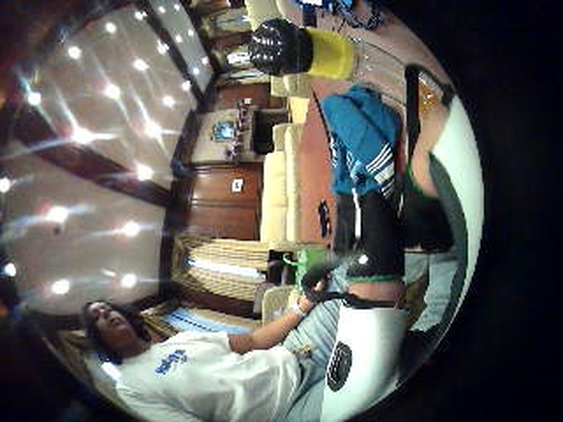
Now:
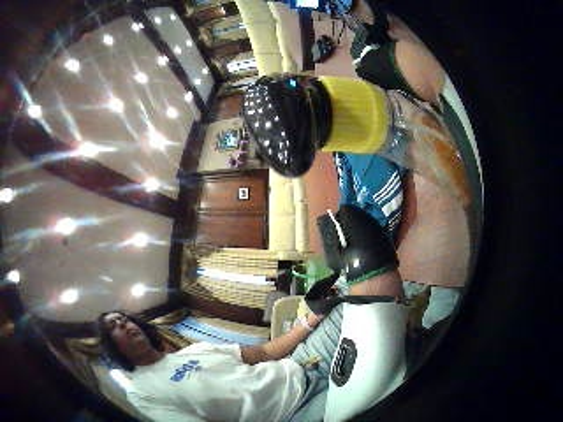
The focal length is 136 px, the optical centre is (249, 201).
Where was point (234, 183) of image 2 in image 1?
[229, 175]
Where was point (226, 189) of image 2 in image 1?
[220, 180]
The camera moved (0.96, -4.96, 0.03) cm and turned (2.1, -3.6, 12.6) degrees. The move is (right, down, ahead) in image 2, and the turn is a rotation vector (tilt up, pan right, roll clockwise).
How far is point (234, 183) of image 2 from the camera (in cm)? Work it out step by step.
In image 1: (229, 175)
Lens distortion: small
Corrected for the turn = (229, 175) rotated by (-2.1, 3.6, -12.6) degrees = (233, 184)
Parallax in x = 233 - 234 = -1 px, too small to triangulate
Estimated depth ≈ 449.5 cm
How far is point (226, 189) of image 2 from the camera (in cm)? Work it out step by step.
In image 1: (220, 180)
Lens distortion: small
Corrected for the turn = (220, 180) rotated by (-2.1, 3.6, -12.6) degrees = (226, 191)
Parallax in y = 191 - 189 = 2 px, too small to triangulate
Estimated depth ≈ 454.6 cm
